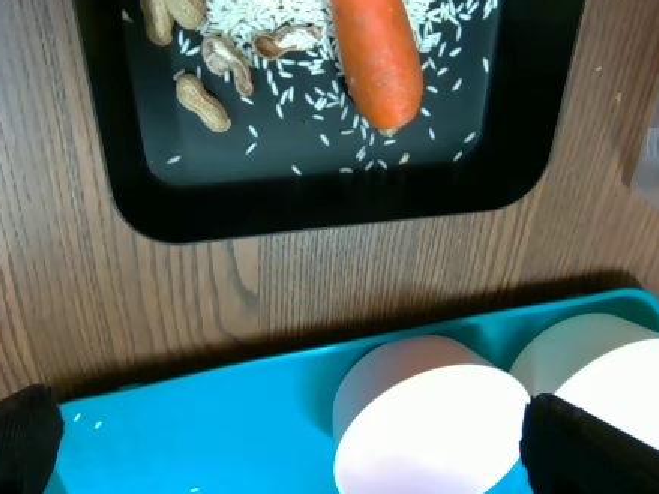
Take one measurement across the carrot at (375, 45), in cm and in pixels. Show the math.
Real size ≈ 2.9 cm
Edges: (342, 53), (414, 38)
Size in pixels = sqrt((414 - 342)^2 + (53 - 38)^2) = 74 px
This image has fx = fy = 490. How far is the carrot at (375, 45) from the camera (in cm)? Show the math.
Depth = focal length * real size / size in pixels = 490 * 2.9 / 74 = 19.2 cm
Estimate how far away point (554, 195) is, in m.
0.27
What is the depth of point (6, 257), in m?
0.23
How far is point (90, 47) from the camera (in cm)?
16.6
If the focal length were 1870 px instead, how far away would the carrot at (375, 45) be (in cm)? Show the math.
Depth = focal length * real size / size in pixels = 1870 * 2.9 / 74 = 73.3 cm
